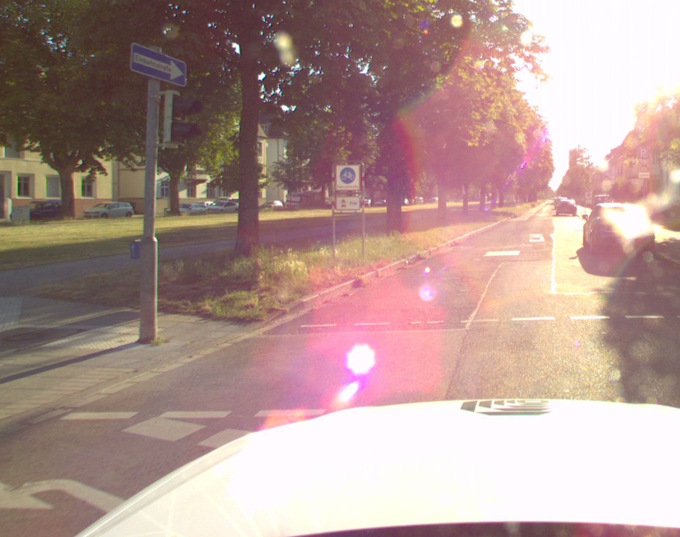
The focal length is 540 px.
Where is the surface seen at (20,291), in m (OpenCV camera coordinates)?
(-5.11, 0.26, 11.29)

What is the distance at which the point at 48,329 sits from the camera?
324 inches

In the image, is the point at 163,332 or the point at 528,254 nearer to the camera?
the point at 163,332

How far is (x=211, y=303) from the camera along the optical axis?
9.13m

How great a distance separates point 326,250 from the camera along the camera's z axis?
16029 mm

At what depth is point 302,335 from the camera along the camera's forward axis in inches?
291

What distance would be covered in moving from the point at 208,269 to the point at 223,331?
125 inches

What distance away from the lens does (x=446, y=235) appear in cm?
2265

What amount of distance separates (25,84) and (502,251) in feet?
104

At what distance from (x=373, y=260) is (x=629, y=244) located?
6697 millimetres

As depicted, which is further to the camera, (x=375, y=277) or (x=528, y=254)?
(x=528, y=254)

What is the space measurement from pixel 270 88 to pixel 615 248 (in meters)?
9.88

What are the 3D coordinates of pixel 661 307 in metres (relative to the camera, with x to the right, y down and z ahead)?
(4.63, 0.64, 7.07)

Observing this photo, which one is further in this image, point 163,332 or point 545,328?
point 163,332

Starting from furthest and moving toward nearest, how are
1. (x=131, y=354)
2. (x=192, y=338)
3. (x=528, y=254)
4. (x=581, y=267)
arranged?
1. (x=528, y=254)
2. (x=581, y=267)
3. (x=192, y=338)
4. (x=131, y=354)

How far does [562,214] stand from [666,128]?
885 inches

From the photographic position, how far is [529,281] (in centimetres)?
1014

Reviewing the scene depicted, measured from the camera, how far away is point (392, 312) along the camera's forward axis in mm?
8356

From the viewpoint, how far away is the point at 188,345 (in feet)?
23.6

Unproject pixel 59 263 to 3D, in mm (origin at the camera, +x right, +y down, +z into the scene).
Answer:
(-6653, -268, 16403)

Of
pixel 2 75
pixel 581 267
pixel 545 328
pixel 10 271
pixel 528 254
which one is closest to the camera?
pixel 545 328

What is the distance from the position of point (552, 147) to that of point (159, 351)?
63488 millimetres

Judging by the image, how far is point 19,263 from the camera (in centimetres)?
1684
